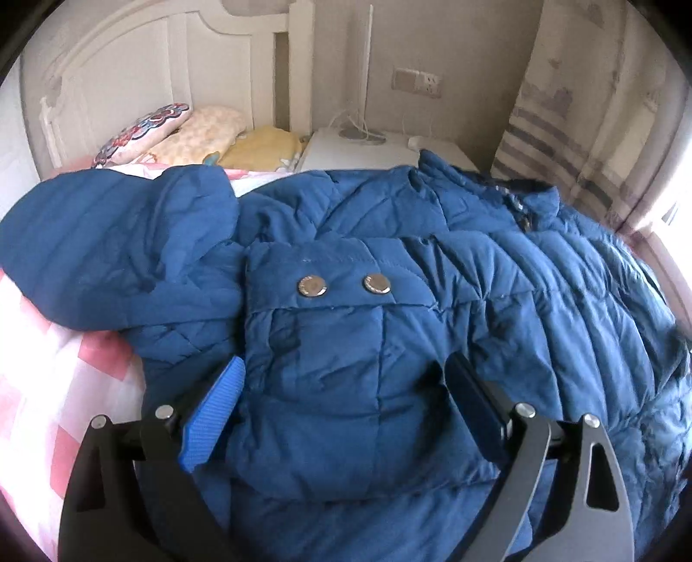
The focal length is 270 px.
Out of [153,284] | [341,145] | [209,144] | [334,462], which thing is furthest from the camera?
[341,145]

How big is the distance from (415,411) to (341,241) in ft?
0.319

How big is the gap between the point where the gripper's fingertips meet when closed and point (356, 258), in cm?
4.9

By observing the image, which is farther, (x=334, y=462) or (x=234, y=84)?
(x=234, y=84)

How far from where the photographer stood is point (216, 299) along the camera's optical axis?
0.400 ft

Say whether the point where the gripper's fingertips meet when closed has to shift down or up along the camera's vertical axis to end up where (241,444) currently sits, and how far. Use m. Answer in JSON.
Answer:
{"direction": "down", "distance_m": 0.028}

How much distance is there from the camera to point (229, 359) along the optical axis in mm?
95

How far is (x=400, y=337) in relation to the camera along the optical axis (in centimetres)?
11.2

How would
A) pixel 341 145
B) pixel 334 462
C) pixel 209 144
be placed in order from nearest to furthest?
pixel 334 462 → pixel 209 144 → pixel 341 145

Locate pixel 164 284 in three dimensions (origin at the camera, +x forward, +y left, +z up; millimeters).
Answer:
(114, 93, -1)

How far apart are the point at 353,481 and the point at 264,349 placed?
6.7 centimetres

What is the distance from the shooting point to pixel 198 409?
0.068 meters

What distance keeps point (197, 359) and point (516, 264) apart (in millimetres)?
193

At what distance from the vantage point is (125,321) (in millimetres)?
104

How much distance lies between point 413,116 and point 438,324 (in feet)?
2.972

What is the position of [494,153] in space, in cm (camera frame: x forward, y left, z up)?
(83.6, -58.4, 50.7)

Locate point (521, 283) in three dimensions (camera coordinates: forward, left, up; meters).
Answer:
(0.137, -0.107, 0.000)

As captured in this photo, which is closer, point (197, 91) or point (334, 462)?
point (334, 462)

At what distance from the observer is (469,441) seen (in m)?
0.088

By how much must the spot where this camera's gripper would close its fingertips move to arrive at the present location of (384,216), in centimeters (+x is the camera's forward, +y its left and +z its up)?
(6.7, -3.0, 8.5)

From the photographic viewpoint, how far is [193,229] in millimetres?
140

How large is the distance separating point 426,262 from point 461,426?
0.287 ft

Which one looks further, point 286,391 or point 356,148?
point 356,148

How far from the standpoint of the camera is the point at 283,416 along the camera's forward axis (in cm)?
9.2

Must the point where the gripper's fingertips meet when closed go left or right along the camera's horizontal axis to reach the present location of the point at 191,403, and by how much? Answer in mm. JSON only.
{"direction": "left", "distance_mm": 50}

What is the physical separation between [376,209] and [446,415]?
0.507 ft

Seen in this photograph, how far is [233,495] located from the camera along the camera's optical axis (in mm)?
77
